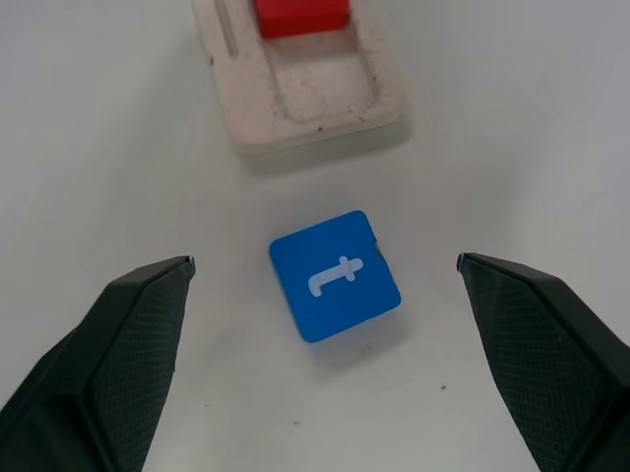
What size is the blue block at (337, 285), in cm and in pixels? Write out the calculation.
Physical span ≈ 3.5 cm
Edges: (312, 226), (355, 325)
Apparent span = sqrt((355 - 312)^2 + (325 - 226)^2) = 108 px
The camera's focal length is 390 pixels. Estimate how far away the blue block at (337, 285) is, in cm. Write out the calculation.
Depth = focal length * physical span / apparent span = 390 * 3.5 / 108 = 12.6 cm
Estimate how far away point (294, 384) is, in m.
0.13
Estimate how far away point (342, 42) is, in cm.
15.5
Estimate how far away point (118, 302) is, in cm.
7.0
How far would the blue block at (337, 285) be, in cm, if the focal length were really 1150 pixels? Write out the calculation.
Depth = focal length * physical span / apparent span = 1150 * 3.5 / 108 = 37.3 cm
